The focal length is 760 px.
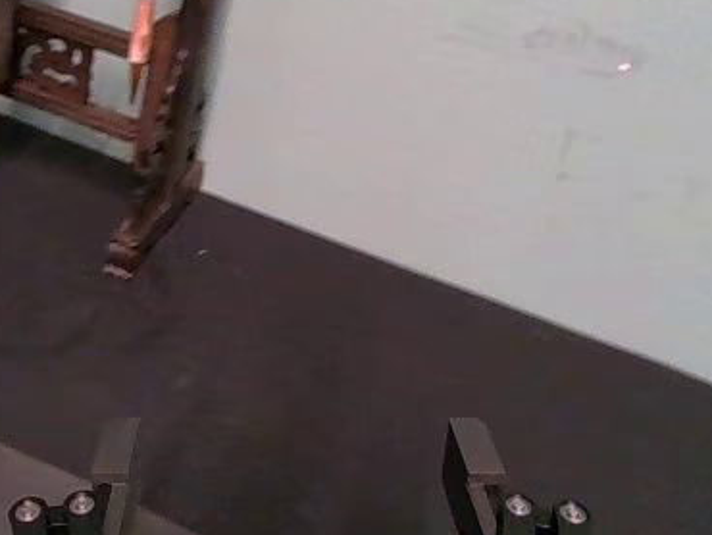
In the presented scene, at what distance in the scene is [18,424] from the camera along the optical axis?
0.290 meters

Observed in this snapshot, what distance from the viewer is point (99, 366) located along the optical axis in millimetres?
325

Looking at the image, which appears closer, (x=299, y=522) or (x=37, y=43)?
(x=299, y=522)

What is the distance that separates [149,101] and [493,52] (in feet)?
0.560

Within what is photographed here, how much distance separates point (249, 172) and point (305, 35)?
0.299ft

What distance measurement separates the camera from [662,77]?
0.365 m

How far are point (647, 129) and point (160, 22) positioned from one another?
0.240 m

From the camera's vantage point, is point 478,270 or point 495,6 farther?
point 478,270

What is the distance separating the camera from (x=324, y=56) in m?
0.393

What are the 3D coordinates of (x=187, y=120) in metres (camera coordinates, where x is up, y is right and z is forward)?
(0.075, -0.086, 0.376)

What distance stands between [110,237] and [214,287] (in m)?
0.065

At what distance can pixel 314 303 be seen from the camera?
1.320ft

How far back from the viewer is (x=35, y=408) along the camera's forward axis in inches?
11.74

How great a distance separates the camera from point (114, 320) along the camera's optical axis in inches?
13.78

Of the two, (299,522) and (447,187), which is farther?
(447,187)

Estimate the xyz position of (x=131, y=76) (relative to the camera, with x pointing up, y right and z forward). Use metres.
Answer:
(0.093, -0.108, 0.351)

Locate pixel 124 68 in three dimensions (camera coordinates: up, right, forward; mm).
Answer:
(110, -127, 398)

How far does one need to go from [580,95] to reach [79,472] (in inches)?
11.16

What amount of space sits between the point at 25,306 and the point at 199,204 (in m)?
0.131

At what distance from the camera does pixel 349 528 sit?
0.996ft

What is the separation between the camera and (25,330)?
32.8 centimetres
